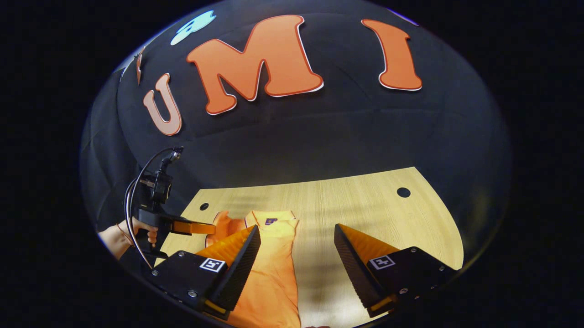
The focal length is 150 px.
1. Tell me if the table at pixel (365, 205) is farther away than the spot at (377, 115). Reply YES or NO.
YES
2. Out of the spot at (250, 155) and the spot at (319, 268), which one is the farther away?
The spot at (250, 155)
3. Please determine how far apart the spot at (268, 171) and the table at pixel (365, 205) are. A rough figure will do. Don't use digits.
Fifteen inches
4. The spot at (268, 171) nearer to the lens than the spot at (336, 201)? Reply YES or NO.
NO
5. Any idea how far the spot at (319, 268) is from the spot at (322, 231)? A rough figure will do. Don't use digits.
Five inches
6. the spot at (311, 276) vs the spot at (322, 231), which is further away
The spot at (322, 231)
